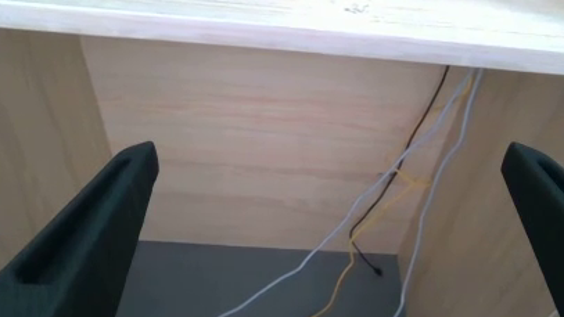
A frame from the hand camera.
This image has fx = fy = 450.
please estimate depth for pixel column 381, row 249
129 cm
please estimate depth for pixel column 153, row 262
126 cm
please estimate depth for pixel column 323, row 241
127 cm
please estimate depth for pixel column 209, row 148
106 cm
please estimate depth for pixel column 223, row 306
119 cm
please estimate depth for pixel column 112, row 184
11 cm
